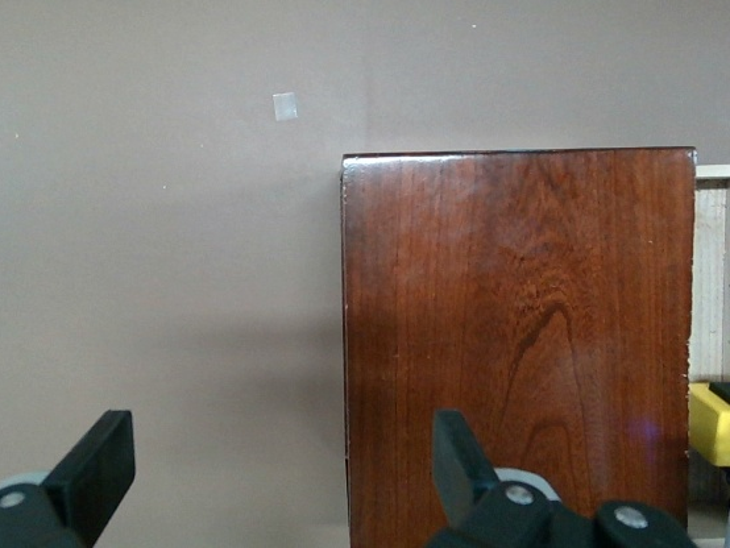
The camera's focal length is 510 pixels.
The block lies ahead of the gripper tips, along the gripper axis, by 0.246 metres.
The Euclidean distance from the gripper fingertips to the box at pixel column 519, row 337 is 0.269 metres.
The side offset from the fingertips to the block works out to 0.339 metres right.
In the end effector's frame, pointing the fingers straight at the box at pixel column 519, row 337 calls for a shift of 0.164 metres right and 0.031 metres down.
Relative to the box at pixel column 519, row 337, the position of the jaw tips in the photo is lower.
